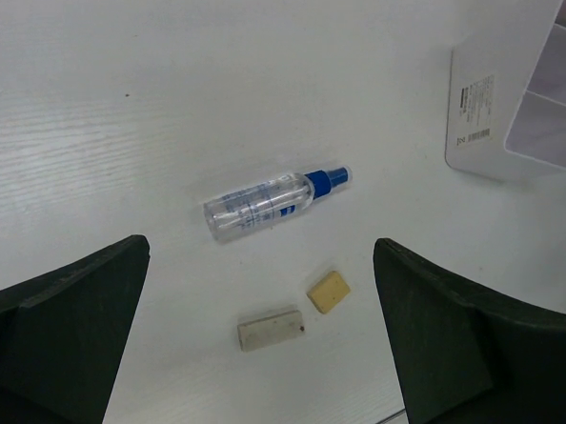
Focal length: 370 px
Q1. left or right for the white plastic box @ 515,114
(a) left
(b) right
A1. (b) right

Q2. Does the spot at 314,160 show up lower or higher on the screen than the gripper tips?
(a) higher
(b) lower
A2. (a) higher

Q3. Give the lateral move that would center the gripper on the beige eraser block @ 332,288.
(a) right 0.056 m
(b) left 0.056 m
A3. (a) right 0.056 m

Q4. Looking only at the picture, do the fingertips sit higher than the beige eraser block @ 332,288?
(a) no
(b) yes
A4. (b) yes

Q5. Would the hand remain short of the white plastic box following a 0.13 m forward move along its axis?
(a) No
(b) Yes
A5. (b) Yes

